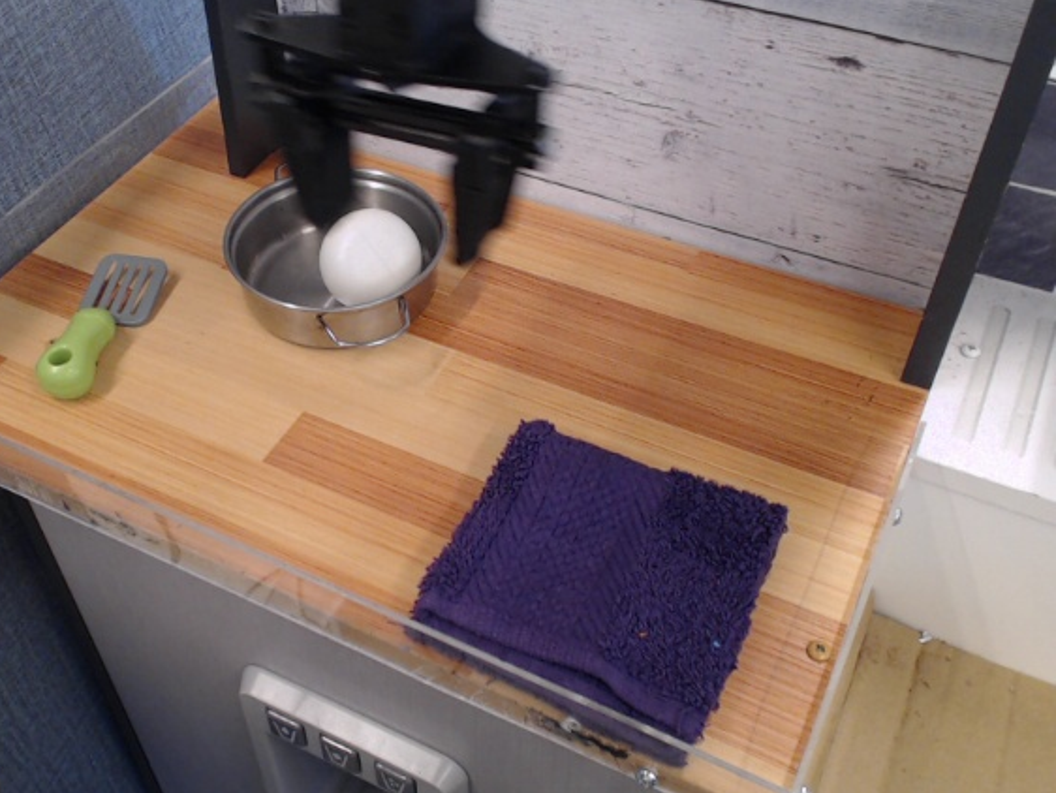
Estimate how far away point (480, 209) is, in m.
0.357
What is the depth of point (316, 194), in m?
0.384
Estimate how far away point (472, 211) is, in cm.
35.9
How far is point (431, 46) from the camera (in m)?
0.339
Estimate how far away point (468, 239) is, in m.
0.368
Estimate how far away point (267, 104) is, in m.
0.378
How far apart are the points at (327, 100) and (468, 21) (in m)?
0.051
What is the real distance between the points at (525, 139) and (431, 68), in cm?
3.5
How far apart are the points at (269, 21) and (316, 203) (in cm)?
6.0
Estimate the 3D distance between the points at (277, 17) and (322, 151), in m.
0.044
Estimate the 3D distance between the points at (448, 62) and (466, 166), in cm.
3.1
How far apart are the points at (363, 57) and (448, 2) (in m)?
0.030
